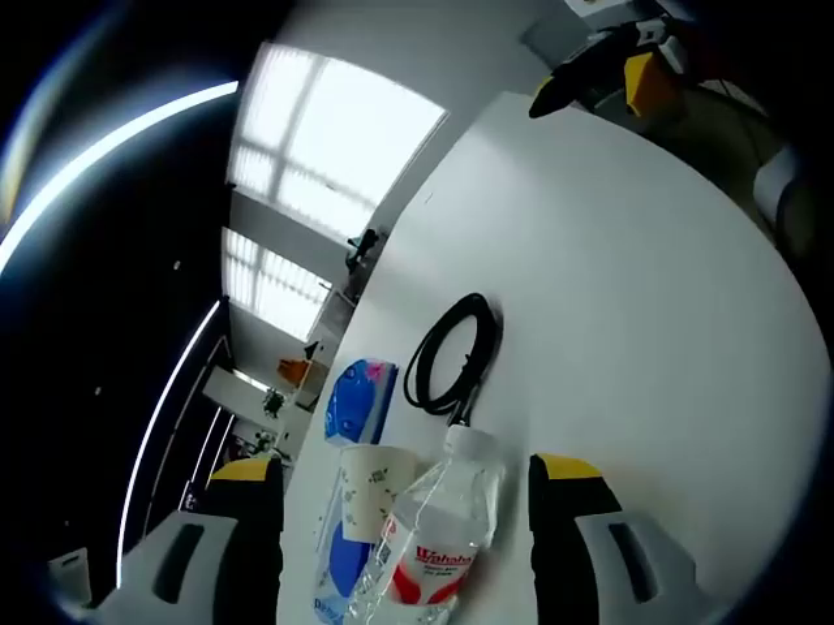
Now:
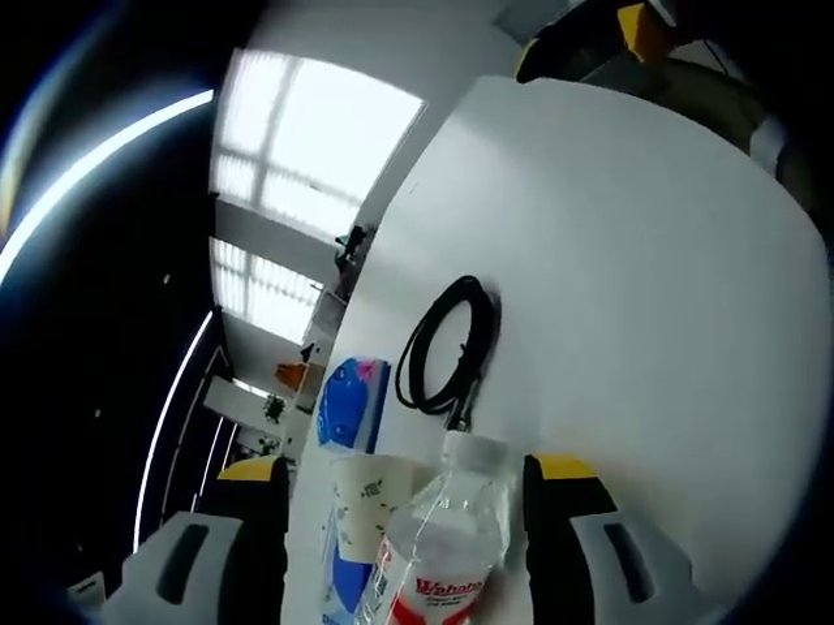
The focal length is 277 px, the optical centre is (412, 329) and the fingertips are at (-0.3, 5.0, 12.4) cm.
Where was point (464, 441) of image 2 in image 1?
[464, 433]
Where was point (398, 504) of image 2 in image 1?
[400, 491]
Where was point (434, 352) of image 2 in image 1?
[440, 359]
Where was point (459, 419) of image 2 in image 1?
[459, 419]
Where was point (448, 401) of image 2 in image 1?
[451, 403]
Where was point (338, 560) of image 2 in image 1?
[339, 542]
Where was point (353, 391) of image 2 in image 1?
[362, 389]
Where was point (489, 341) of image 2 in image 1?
[490, 352]
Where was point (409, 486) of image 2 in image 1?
[411, 475]
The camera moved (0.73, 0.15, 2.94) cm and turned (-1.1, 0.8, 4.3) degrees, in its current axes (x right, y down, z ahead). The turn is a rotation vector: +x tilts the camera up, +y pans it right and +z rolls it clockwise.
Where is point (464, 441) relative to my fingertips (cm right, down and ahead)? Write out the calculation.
Match in image 1: (464, 433)
Lens distortion: small
Without the rotation = (464, 433) rotated by (1.1, -0.8, -4.3) degrees = (467, 423)
Disparity in y = 423 - 441 = -18 px
Pixels from centre = 423 - 329 = 94 px
Depth = (focal length × move down - pixels from centre × move ahead) / disparity = (277 × 0.15 - 94 × 2.94) / (-18) = (41.55 - 276.36) / (-18) = -234.81 / (-18) = 13.0 cm
Right of the camera ≈ 2.6 cm
Down from the camera ≈ 5.6 cm
From the fingertips = (right, down, depth) - fingertips = (2.6, 5.6, 13.0) - (-0.3, 5.0, 12.4) = (2.9, 0.6, 0.6) cm
Is that point where the fingertips would close? maybe
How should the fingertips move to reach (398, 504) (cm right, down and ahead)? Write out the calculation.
Match in image 1: (400, 491)
Lens distortion: too large to triangulate
Estimated depth ≈ 17.5 cm
Right of the camera ≈ -1.1 cm
Down from the camera ≈ 12.9 cm
From the fingertips = (right, down, depth) - fingertips = (-1.1, 12.9, 17.5) - (-0.3, 5.0, 12.4) = (-0.8, 7.9, 5.1) cm
Is that point where the fingertips would close? no
